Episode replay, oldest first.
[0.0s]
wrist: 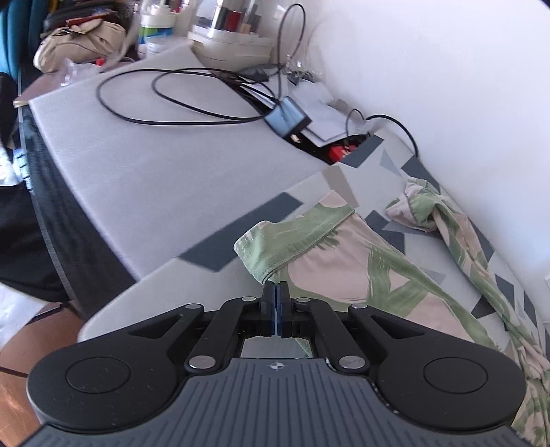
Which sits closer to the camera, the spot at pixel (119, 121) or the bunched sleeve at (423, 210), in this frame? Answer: the spot at pixel (119, 121)
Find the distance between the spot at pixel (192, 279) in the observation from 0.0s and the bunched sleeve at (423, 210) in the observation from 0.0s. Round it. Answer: 12 inches
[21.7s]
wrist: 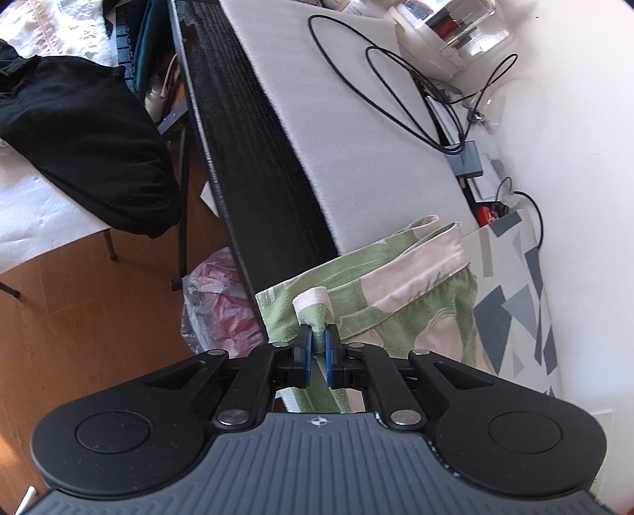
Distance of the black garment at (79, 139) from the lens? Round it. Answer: 12 inches
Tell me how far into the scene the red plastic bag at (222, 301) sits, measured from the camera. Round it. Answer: 26 inches
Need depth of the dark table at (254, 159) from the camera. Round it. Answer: 9 inches
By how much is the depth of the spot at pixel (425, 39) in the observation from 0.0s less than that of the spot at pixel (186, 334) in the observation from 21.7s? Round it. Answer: 17 inches
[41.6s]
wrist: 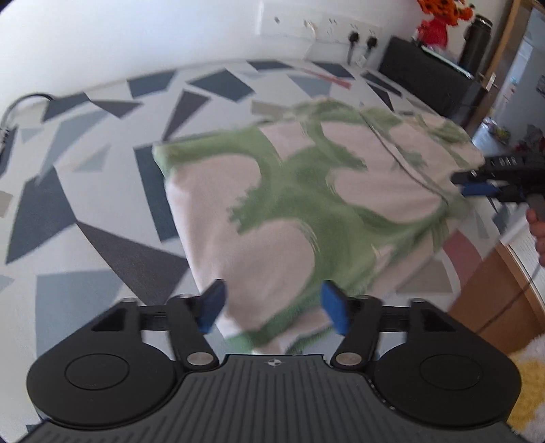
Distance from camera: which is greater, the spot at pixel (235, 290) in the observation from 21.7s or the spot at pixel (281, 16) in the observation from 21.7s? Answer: the spot at pixel (235, 290) in the observation from 21.7s
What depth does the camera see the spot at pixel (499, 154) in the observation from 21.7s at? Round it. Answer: 21 inches
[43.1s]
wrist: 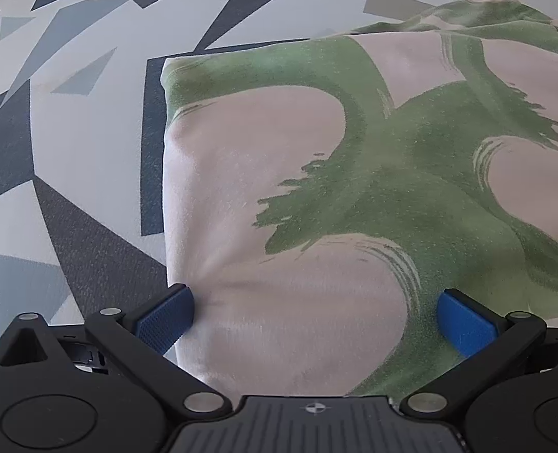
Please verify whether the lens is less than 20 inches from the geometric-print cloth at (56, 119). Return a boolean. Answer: true
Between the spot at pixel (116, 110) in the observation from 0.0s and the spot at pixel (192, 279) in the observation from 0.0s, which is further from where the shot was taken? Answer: the spot at pixel (116, 110) in the observation from 0.0s
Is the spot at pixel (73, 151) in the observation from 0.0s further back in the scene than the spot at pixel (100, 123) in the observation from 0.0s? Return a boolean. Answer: false
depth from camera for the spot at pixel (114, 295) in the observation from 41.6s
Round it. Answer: 6 inches
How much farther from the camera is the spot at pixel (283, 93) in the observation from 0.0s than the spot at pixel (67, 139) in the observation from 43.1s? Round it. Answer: 8 inches
